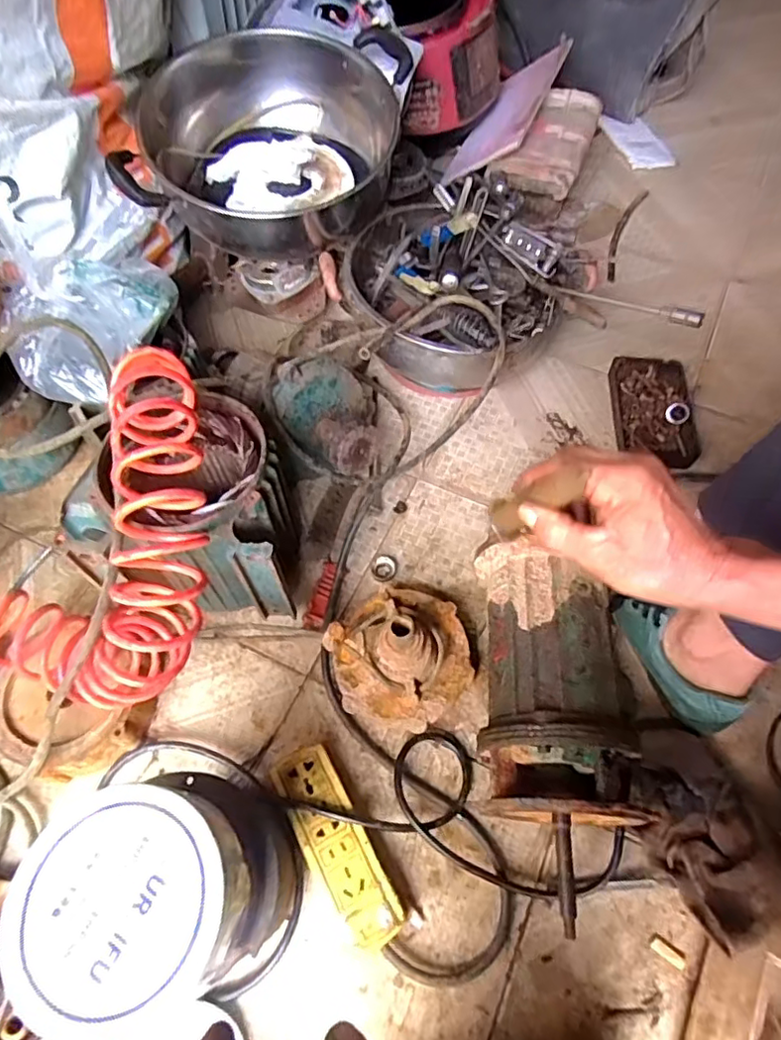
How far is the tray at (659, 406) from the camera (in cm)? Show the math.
Edges: (672, 360), (672, 470)
Real span ≈ 15.3 cm
Span in the image = 470 - 360 = 110 px
Focal length ≈ 590 px
Depth = focal length × real span / span in the image = 590 × 15.3 / 110 = 82.1 cm
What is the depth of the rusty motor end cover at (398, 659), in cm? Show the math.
Edges: (321, 646), (470, 646)
Real span ≈ 15.6 cm
Span in the image = 470 - 321 = 149 px
Depth = focal length × real span / span in the image = 590 × 15.6 / 149 = 61.8 cm
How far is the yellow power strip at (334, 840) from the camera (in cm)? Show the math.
Edges: (291, 754), (384, 945)
Real span ≈ 20.4 cm
Span in the image = √((384 - 291)² + (945 - 754)²) = 212 px
Depth = focal length × real span / span in the image = 590 × 20.4 / 212 = 56.8 cm
